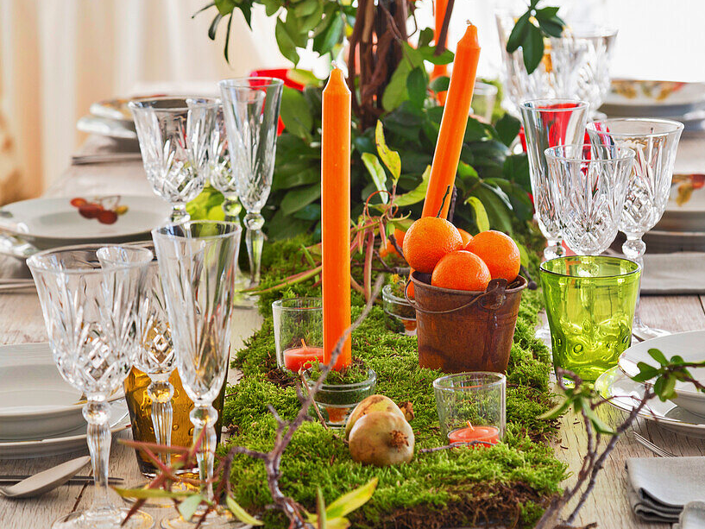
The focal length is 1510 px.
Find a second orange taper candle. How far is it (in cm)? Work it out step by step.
Position in the image: (337, 217)
Edges: (334, 69), (337, 368)
Apparent size = √((337 - 334)² + (368 - 69)²) = 299 px
Physical size ≈ 25.0 cm
Distance = focal length × physical size / apparent size = 1510 × 25.0 / 299 = 126.3 cm
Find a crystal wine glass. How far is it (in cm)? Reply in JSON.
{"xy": [200, 338], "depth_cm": 109.9}
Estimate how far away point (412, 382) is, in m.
1.323
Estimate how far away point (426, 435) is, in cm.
122.7
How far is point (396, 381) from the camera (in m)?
1.328
